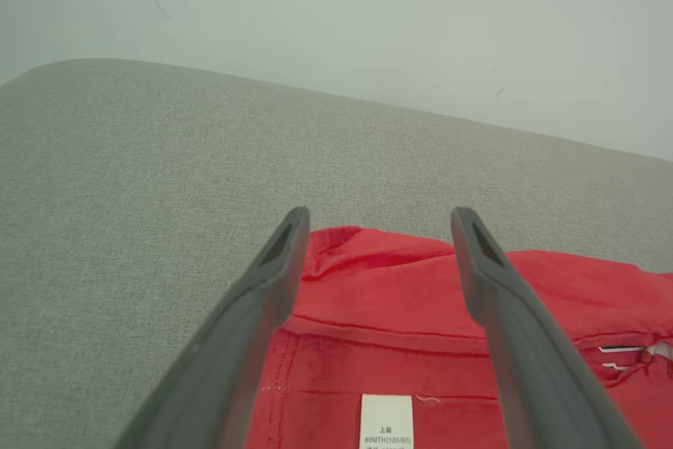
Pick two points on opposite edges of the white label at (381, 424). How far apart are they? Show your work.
True size ≈ 2.4 cm
Edges: (361, 424), (412, 424)
Apparent size = 412 − 361 = 51 px
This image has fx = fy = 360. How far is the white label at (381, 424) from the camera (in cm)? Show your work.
Distance = focal length × true size ÷ apparent size = 360 × 2.4 ÷ 51 = 16.9 cm
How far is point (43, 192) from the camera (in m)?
0.234
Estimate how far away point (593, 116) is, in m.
0.698
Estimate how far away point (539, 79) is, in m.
0.640
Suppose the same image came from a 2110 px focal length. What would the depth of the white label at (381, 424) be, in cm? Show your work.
Distance = focal length × true size ÷ apparent size = 2110 × 2.4 ÷ 51 = 99.3 cm
